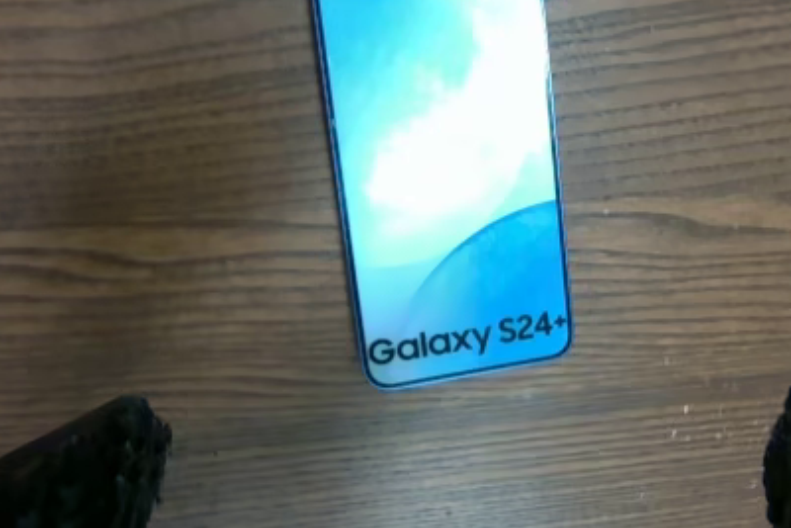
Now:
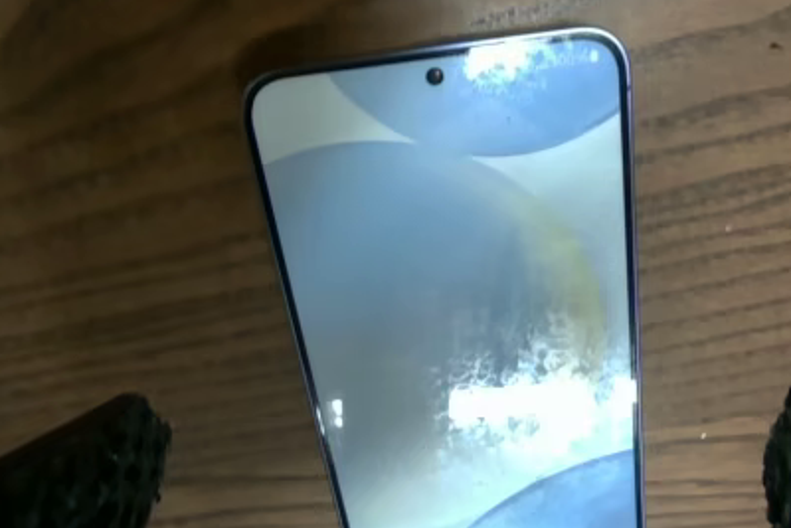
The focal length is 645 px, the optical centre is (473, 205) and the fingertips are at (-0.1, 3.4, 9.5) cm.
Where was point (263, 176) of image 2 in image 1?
out of view
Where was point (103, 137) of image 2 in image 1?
out of view
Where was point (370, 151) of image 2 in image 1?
out of view
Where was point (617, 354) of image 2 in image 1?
[540, 121]
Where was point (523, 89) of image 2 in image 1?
out of view
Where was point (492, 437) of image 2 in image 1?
[457, 185]
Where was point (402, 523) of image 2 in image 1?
[393, 258]
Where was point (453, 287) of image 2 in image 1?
[431, 62]
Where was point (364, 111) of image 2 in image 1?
out of view
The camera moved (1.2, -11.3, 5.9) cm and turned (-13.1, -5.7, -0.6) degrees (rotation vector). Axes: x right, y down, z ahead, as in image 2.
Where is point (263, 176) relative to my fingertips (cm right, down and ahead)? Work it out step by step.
In image 1: out of view, so can't triangulate
Depth ≈ 12.8 cm
Right of the camera = (x − centre x) × depth / focal length = (263 − 473) × 12.8 / 645 = -4.2 cm
Down from the camera = (y − centre y) × depth / focal length = (176 − 205) × 12.8 / 645 = -0.6 cm
Offset = (right, down, depth) − fingertips = (-4.2, -0.6, 12.8) − (-0.1, 3.4, 9.5) = (-4.1, -4.0, 3.3) cm
Between the fingers? no
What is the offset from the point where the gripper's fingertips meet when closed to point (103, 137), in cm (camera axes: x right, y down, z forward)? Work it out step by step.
In image 1: out of view, so can't triangulate
Depth ≈ 13.0 cm
Right of the camera = (x − centre x) × depth / focal length = (103 − 473) × 13.0 / 645 = -7.5 cm
Down from the camera = (y − centre y) × depth / focal length = (137 − 205) × 13.0 / 645 = -1.4 cm
Offset = (right, down, depth) − fingertips = (-7.5, -1.4, 13.0) − (-0.1, 3.4, 9.5) = (-7.4, -4.8, 3.5) cm
Between the fingers? no
